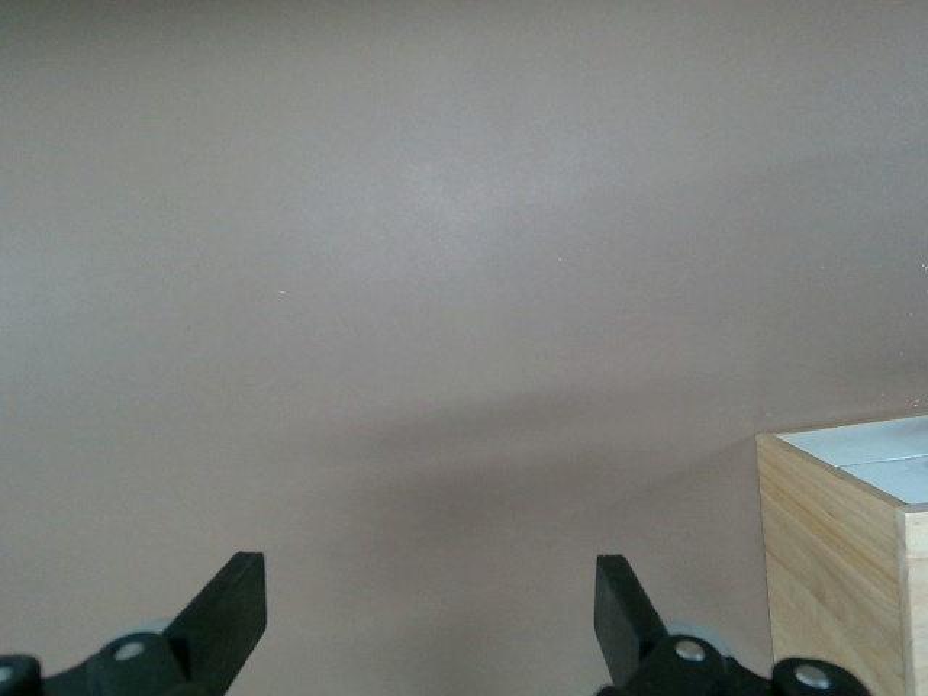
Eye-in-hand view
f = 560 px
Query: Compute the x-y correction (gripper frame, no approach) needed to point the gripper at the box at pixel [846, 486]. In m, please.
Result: right by 0.306, down by 0.065
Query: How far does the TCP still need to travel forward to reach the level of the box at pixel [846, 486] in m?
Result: 0.268
